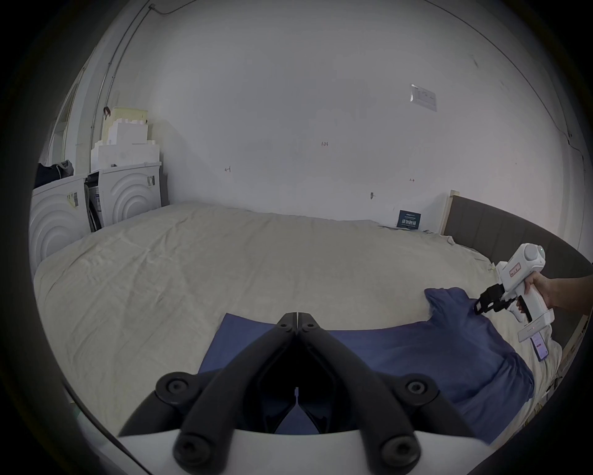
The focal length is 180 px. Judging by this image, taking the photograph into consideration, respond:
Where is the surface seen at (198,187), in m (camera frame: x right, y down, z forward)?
(-0.753, -0.382, 1.166)

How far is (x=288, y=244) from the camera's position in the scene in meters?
0.621

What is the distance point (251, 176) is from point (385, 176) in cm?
86.7

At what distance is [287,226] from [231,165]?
65.4cm

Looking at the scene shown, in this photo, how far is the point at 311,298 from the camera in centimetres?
36.7

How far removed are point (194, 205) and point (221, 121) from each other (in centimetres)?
62.8

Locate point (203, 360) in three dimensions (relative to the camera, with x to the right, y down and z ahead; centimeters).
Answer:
(-14.3, 18.8, 20.0)

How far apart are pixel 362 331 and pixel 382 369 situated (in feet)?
0.287

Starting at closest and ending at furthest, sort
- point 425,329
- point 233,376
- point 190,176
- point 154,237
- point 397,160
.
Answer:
1. point 233,376
2. point 425,329
3. point 154,237
4. point 397,160
5. point 190,176

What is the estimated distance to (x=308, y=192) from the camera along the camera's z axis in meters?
1.081

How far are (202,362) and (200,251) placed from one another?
377 millimetres

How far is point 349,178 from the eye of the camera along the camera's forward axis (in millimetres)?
1017

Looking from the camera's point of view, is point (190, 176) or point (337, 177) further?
point (190, 176)

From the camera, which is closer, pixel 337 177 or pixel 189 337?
pixel 189 337

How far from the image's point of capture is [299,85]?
84.0cm

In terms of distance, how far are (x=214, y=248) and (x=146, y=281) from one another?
244 millimetres

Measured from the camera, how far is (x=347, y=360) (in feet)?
0.197

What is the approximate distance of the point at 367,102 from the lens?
827 millimetres

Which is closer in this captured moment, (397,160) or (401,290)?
(401,290)

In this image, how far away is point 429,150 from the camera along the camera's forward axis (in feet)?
2.823

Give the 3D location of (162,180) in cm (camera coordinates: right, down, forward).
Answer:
(-115.1, -49.0, 115.8)

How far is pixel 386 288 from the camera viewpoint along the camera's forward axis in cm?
41.1

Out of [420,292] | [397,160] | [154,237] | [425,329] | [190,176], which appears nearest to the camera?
[425,329]
